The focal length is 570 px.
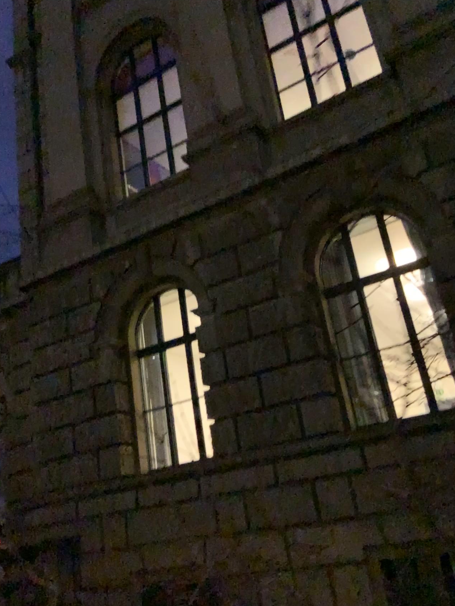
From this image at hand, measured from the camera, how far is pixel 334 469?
1157 mm

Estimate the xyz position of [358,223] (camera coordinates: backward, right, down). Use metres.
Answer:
(-0.81, 0.19, -0.11)

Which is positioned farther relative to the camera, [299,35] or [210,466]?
[210,466]

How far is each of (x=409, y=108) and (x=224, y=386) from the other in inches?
24.1

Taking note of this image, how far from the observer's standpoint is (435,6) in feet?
2.88

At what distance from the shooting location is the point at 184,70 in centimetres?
87

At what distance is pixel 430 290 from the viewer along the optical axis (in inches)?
65.8

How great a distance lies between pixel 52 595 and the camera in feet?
3.95

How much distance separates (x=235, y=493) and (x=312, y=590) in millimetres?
292

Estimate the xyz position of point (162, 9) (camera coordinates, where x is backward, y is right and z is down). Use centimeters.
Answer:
(-88, -10, -45)

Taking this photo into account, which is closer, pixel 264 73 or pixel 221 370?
pixel 264 73

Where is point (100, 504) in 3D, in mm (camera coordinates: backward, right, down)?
(-1225, -268, 427)

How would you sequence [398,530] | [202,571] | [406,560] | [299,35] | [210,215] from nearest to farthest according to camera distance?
[299,35]
[210,215]
[202,571]
[398,530]
[406,560]

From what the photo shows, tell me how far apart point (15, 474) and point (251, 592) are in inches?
24.3

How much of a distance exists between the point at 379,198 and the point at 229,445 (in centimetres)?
61

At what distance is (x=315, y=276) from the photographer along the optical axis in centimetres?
89

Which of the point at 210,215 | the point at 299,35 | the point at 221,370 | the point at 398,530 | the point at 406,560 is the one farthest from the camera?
the point at 406,560

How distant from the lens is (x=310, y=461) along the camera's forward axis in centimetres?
117

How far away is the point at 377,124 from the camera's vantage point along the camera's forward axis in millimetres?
814

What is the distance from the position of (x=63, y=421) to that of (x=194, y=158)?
539 millimetres

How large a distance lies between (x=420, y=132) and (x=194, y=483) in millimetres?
845

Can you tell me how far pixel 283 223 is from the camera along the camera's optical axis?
35.1 inches

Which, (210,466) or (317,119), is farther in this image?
(210,466)
